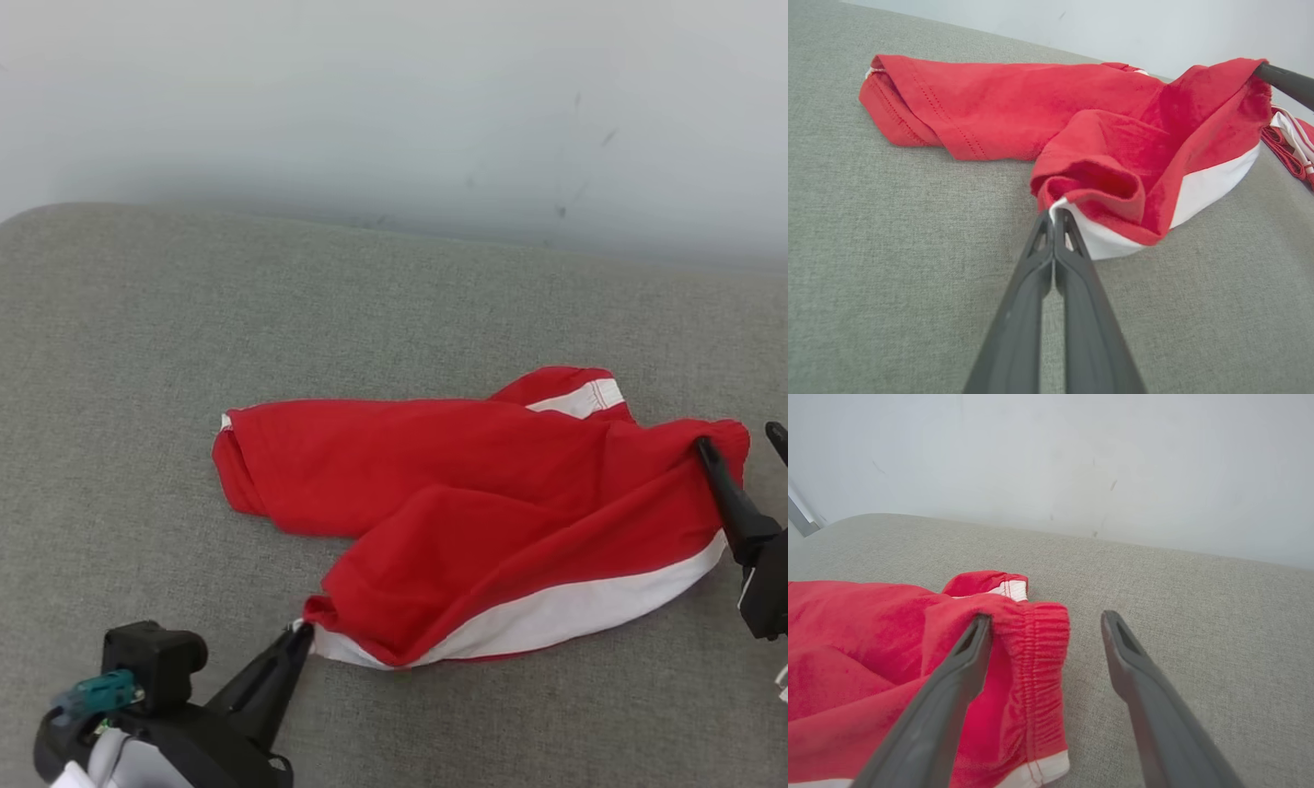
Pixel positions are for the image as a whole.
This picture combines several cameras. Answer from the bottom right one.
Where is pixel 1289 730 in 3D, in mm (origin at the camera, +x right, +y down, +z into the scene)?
(129, 76, 138)

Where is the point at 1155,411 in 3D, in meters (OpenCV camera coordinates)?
(0.132, -0.227, 0.330)

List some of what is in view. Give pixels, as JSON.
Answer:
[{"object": "waistband", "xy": [1039, 657]}]

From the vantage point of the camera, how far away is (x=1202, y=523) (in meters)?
0.396

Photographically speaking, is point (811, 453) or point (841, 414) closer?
point (841, 414)

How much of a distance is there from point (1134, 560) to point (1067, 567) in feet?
0.229

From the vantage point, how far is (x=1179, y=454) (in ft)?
1.148

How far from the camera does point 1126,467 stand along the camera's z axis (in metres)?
0.389

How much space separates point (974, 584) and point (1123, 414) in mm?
309

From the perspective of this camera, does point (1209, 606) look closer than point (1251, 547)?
Yes

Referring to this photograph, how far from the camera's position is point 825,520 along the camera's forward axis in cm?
87.8

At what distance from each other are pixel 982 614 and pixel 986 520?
51.5 cm

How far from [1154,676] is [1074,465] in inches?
16.21

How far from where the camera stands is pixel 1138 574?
25.1cm

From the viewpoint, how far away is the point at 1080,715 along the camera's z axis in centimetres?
15.7

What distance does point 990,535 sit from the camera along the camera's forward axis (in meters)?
0.346

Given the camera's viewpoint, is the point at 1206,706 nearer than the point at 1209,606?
Yes

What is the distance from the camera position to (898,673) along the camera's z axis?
0.175 metres
